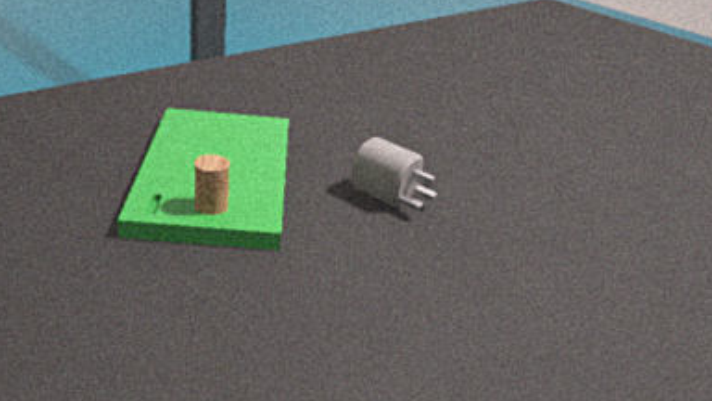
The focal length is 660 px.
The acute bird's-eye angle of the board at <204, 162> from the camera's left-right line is 87 degrees.
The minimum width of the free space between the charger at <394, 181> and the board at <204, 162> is 5.3 cm.
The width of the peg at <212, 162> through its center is 2.4 cm.
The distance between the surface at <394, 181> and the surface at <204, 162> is 14.5 cm.
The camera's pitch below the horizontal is 30 degrees.
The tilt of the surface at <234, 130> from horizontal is 0 degrees.
